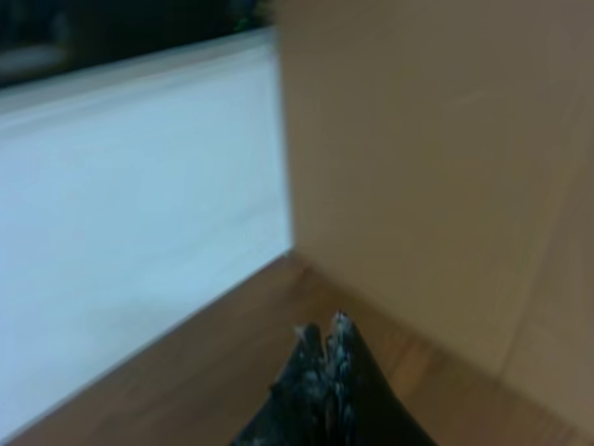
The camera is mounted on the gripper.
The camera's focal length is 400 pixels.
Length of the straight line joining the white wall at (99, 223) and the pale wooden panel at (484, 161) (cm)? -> 43.1 centimeters
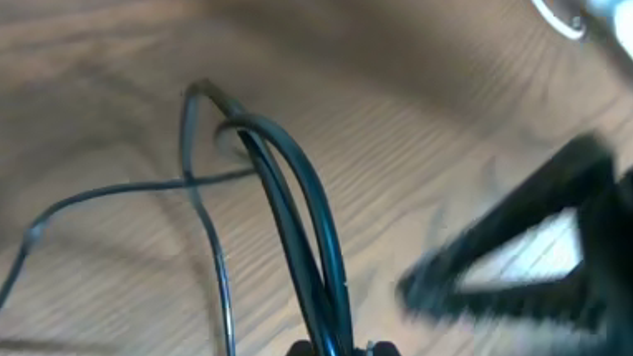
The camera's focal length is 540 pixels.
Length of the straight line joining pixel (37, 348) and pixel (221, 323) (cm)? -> 8.3 centimeters
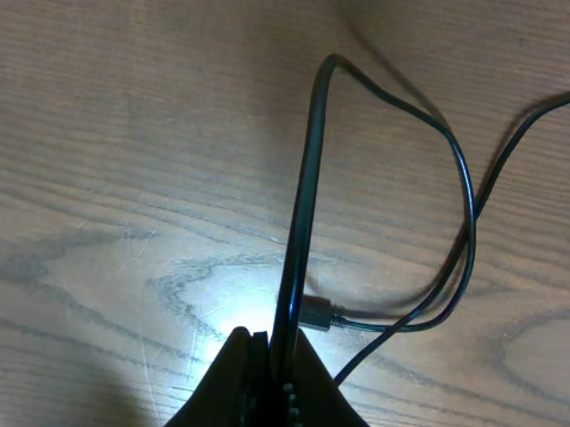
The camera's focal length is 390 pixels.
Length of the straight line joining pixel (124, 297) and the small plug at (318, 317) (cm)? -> 12.1 centimeters
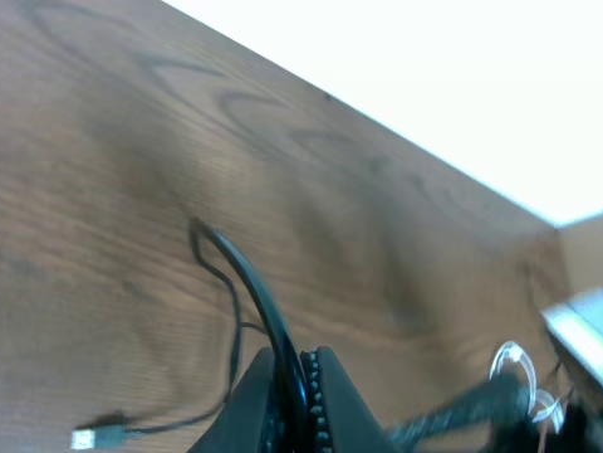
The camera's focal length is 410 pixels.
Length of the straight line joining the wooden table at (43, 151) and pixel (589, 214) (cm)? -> 96.8 centimeters
